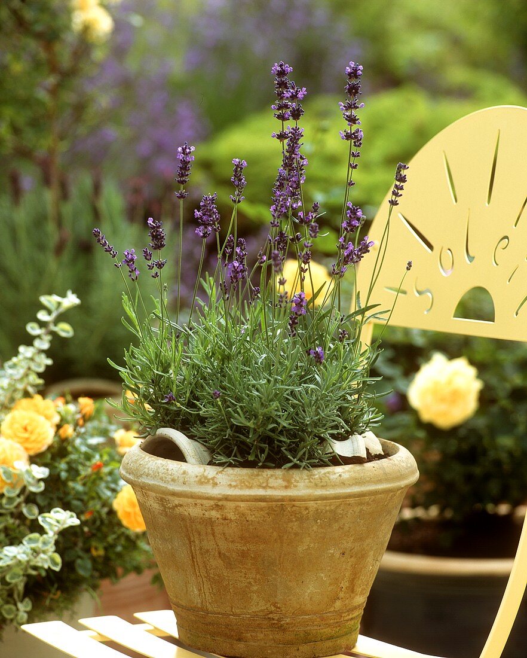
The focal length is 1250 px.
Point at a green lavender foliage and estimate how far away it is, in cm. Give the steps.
Pixel: (253, 386)
Edges: (120, 372), (373, 397)
Size in pixels = sqrt((373 - 120)**2 + (397 - 372)**2) = 254 px
Real size ~ 24.2 cm
Depth = focal length * real size / size in pixels = 1250 * 24.2 / 254 = 119.1 cm
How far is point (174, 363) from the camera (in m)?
1.20
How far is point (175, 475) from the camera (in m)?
1.15
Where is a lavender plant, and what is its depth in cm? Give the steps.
Pixel: (257, 318)
Edges: (224, 463), (353, 61)
Size in pixels = sqrt((353 - 224)**2 + (463 - 61)**2) = 422 px
Real size ~ 40.4 cm
Depth = focal length * real size / size in pixels = 1250 * 40.4 / 422 = 119.7 cm
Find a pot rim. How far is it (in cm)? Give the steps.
Pixel: (270, 478)
Edges: (123, 478), (417, 475)
Size in pixels = sqrt((417 - 123)**2 + (478 - 475)**2) = 294 px
Real size ~ 26.8 cm
Depth = focal length * real size / size in pixels = 1250 * 26.8 / 294 = 113.9 cm
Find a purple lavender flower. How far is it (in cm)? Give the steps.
Pixel: (351, 114)
Edges: (351, 185), (353, 61)
Size in pixels = sqrt((353 - 351)**2 + (185 - 61)**2) = 124 px
Real size ~ 11.6 cm
Depth = focal length * real size / size in pixels = 1250 * 11.6 / 124 = 116.9 cm
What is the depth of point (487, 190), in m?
1.32
